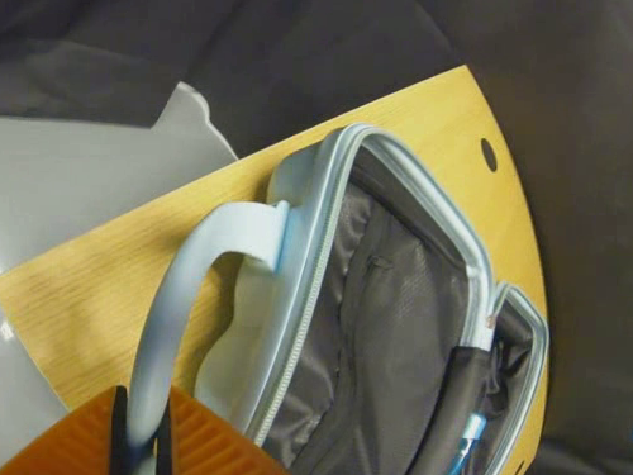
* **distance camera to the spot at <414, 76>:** 66 cm
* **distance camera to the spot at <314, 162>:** 17 cm
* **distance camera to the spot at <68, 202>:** 67 cm
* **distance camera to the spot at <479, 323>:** 29 cm
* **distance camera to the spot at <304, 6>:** 65 cm
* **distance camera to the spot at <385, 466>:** 22 cm
